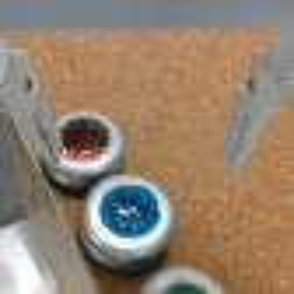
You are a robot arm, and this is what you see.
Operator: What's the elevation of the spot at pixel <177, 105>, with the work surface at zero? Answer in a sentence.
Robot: The spot at pixel <177, 105> is 0.0 centimetres above the work surface.
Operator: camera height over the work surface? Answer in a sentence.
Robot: The camera is 27.7 centimetres above the work surface.
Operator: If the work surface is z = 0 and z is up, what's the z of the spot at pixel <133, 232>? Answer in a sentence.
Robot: Measured up from the work surface, the spot at pixel <133, 232> is at 4.0 centimetres.
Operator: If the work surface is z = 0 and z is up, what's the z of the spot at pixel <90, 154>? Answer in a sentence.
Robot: The spot at pixel <90, 154> is 3.6 centimetres above the work surface.
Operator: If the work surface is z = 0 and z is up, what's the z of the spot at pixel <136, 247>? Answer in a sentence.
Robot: The spot at pixel <136, 247> is 3.7 centimetres above the work surface.
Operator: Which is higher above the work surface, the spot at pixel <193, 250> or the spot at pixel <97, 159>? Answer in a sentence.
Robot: Of the spot at pixel <193, 250> and the spot at pixel <97, 159>, the spot at pixel <97, 159> is higher.
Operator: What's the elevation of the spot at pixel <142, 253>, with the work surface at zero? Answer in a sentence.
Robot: Measured up from the work surface, the spot at pixel <142, 253> is at 3.2 centimetres.
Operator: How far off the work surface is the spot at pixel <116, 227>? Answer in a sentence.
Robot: Measured up from the work surface, the spot at pixel <116, 227> is at 3.9 centimetres.
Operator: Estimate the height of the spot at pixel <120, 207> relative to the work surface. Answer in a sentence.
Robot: Relative to the work surface, the height of the spot at pixel <120, 207> is 4.1 centimetres.
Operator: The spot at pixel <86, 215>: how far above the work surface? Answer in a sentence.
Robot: The spot at pixel <86, 215> is 3.7 centimetres above the work surface.
